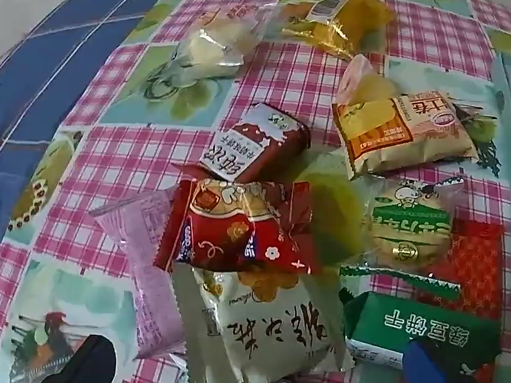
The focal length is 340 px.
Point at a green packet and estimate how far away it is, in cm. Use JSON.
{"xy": [380, 324], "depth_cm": 13.3}
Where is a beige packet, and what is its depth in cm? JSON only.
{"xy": [254, 326], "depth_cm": 14.9}
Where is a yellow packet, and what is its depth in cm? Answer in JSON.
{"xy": [334, 24], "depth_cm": 23.1}
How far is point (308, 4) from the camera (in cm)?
30.5
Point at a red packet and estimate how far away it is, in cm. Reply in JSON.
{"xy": [224, 226], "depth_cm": 16.2}
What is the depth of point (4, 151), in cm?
28.2
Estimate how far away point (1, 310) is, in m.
0.207
